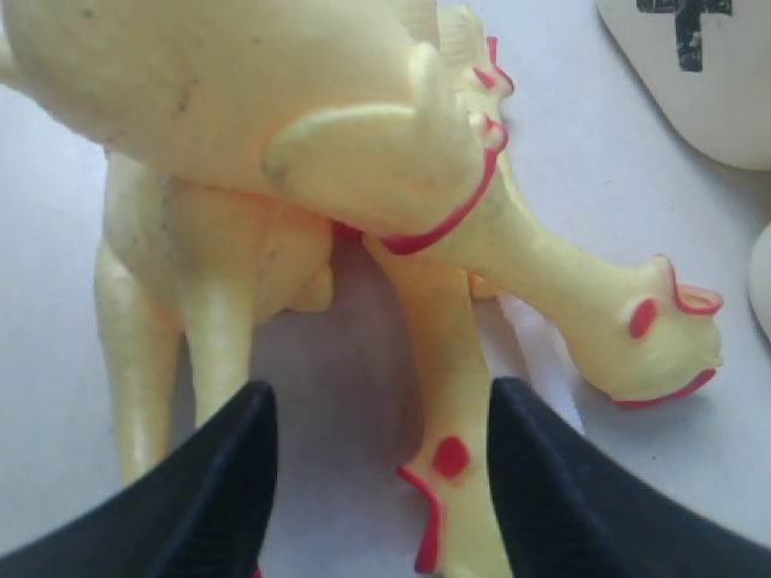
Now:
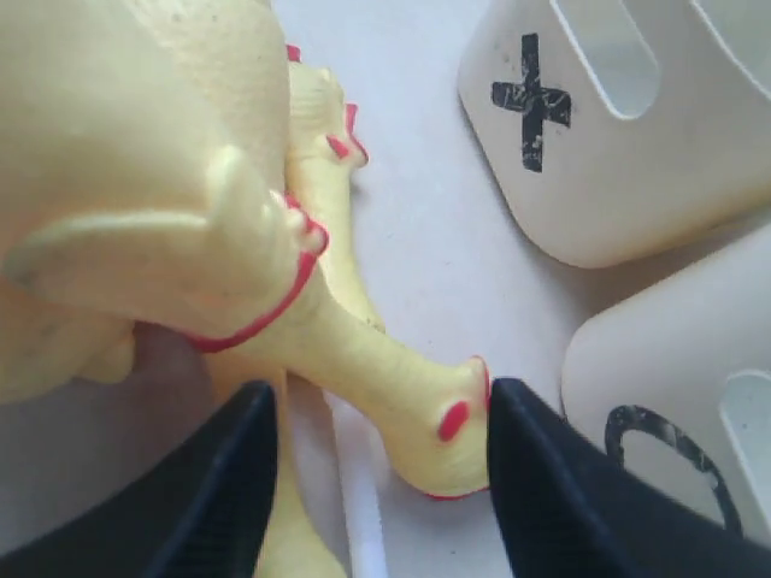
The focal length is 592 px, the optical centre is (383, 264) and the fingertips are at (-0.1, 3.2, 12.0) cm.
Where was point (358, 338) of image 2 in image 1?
[540, 237]
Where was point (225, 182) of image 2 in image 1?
[426, 72]
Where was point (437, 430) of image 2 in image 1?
[627, 327]
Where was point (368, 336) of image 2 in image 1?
[548, 236]
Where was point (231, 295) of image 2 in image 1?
[434, 184]
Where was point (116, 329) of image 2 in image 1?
[321, 253]
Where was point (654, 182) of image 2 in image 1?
out of view
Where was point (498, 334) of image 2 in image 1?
[671, 244]
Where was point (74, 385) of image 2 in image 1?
[285, 316]
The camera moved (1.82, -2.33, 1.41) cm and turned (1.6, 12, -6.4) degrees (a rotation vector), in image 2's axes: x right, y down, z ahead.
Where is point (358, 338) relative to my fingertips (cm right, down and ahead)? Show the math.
Match in image 1: (540, 237)
Lens distortion: small
Corrected for the turn = (540, 237) rotated by (-1.6, -12, 6.4) degrees = (414, 264)
Parallax in y = 264 - 338 = -74 px
Pixels from centre = 264 - 264 = 0 px
Depth = (focal length * move down - pixels from centre * move ahead) / parallax = (592 * (-2.33) - 0 * 1.41) / (-74) = (-1379.36 - 0) / (-74) = -1379.36 / (-74) = 18.6 cm
Right of the camera = (x - centre x) * depth / focal length = (358 - 383) * 18.6 / 592 = -0.8 cm
Down from the camera = (y - centre y) * depth / focal length = (338 - 264) * 18.6 / 592 = 2.3 cm
From the fingertips = (right, down, depth) - fingertips = (-0.8, 2.3, 18.6) - (-0.1, 3.2, 12.0) = (-0.7, -0.9, 6.6) cm
If I closed now, would that point be between the fingertips? no
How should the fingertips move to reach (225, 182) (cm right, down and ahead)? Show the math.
Match in image 1: (426, 72)
Lens distortion: small
Corrected for the turn = (426, 72) rotated by (-1.6, -12, 6.4) degrees = (322, 89)
Parallax in x = 322 - 225 = 97 px
Pixels from centre = 322 - 383 = -61 px
Depth = (focal length * move right - pixels from centre * move ahead) / parallax = (592 * 1.82 - (-61) * 1.41) / 97 = (1077.44 - (-86.01)) / 97 = 1163.45 / 97 = 12.0 cm
Right of the camera = (x - centre x) * depth / focal length = (225 - 383) * 12.0 / 592 = -3.2 cm
Down from the camera = (y - centre y) * depth / focal length = (182 - 264) * 12.0 / 592 = -1.7 cm
From the fingertips = (right, down, depth) - fingertips = (-3.2, -1.7, 12.0) - (-0.1, 3.2, 12.0) = (-3.1, -4.9, 0.0) cm
If I closed now, would that point be between the fingertips? no
